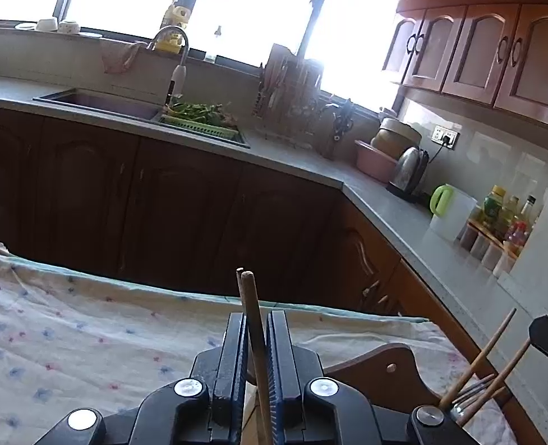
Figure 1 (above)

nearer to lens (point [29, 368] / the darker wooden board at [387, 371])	The darker wooden board at [387, 371]
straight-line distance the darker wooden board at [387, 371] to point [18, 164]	126.0 centimeters
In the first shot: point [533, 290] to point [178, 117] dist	126.3 centimeters
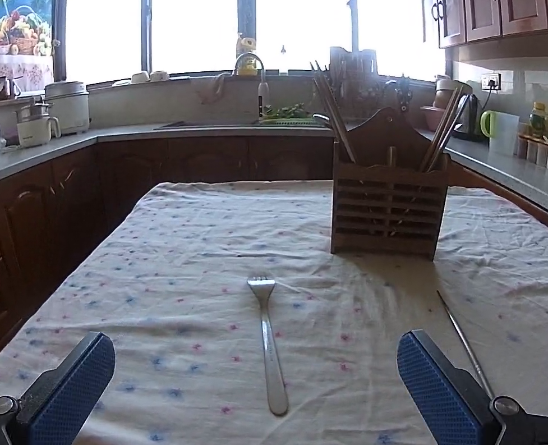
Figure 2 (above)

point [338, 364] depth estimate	25.0 centimeters
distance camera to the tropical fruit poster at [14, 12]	132.3 centimeters
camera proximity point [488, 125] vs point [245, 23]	Point [488, 125]
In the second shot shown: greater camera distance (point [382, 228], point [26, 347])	Point [382, 228]
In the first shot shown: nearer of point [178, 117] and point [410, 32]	Point [178, 117]
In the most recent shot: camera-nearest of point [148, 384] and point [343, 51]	Point [148, 384]
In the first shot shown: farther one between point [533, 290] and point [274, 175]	Point [274, 175]
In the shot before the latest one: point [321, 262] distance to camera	123.8 centimeters
